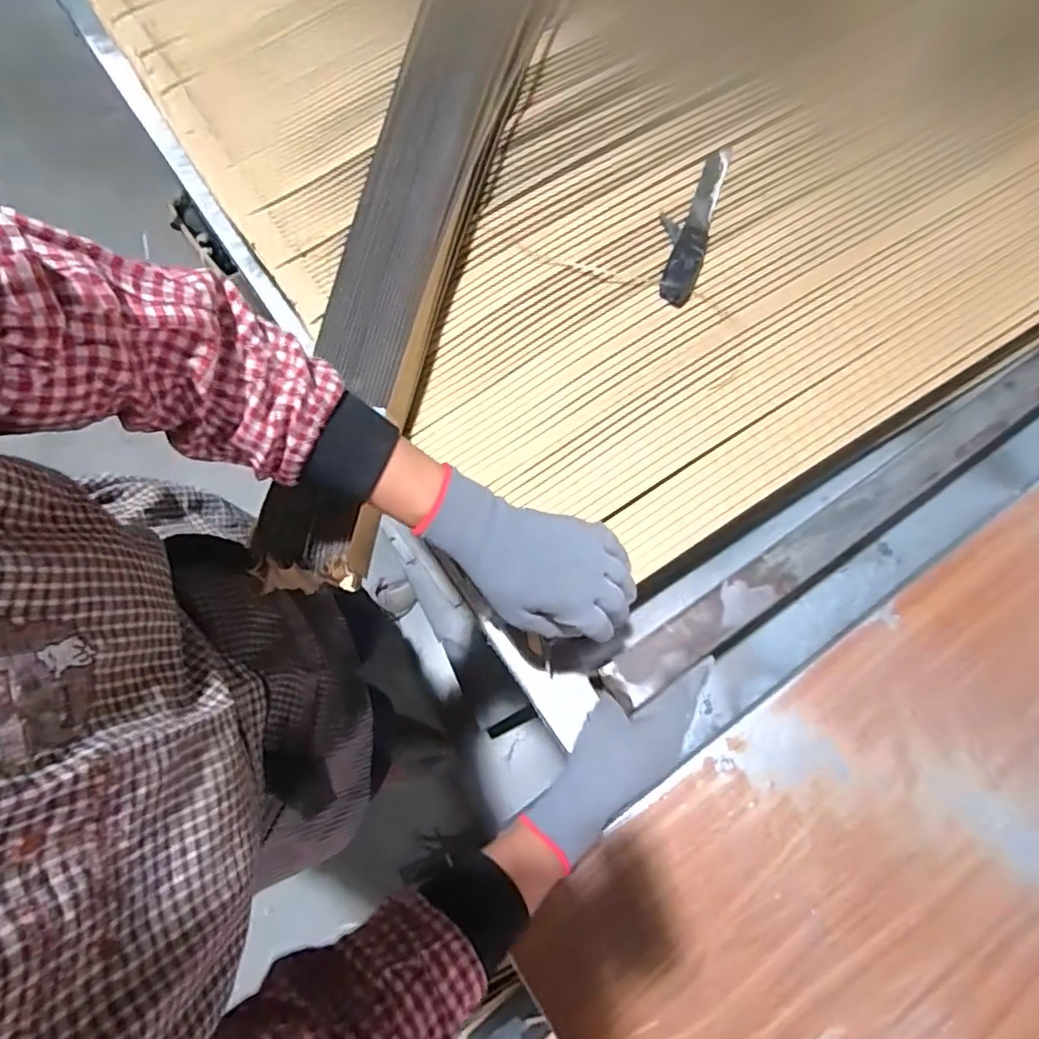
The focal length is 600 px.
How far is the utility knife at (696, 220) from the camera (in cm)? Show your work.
Opposite edges: (718, 150), (676, 308)
Real size across the line of sight: about 16.5 cm
Apparent size = sqrt((718 - 676)^2 + (308 - 150)^2) = 163 px
Depth = focal length * real size / apparent size = 600 * 16.5 / 163 = 60.7 cm
